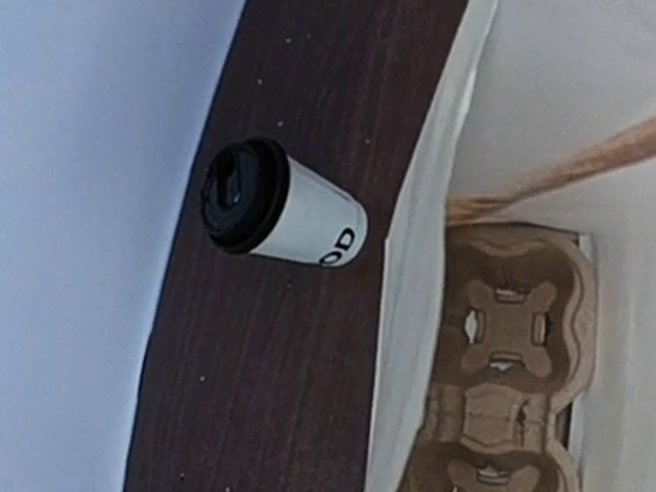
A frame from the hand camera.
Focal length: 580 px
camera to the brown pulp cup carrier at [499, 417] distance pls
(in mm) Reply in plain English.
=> Around 286 mm.
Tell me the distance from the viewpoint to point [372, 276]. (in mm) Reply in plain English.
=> Estimated at 463 mm.
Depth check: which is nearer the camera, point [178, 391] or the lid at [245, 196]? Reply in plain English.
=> That's the lid at [245, 196].
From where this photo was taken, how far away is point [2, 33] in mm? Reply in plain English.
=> Its depth is about 566 mm.
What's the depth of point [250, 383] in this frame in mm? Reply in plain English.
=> Depth: 535 mm.
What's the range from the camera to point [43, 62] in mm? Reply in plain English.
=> That's 604 mm.
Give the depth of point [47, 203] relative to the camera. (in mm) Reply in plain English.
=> About 625 mm from the camera.
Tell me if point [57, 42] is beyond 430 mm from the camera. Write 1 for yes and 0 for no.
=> 1
